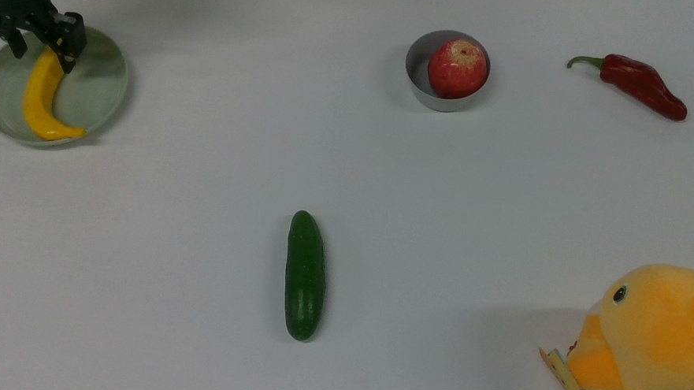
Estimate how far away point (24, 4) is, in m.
0.821
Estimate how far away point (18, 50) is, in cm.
94.2
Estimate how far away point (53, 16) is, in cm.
86.3
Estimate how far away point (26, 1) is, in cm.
81.9
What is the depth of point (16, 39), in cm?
93.0
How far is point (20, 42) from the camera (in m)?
0.939
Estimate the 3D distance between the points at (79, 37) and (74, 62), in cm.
6.3
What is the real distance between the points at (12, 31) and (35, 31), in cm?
6.9
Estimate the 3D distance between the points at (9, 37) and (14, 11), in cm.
11.1
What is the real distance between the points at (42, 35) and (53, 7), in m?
0.041
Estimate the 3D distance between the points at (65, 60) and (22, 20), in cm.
7.3
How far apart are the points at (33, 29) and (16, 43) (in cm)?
8.2
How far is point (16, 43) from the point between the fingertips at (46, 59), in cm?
4.0
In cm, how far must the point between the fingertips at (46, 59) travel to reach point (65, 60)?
4.5
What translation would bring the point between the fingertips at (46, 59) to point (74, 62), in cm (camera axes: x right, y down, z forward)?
4.5, 0.7, -1.4
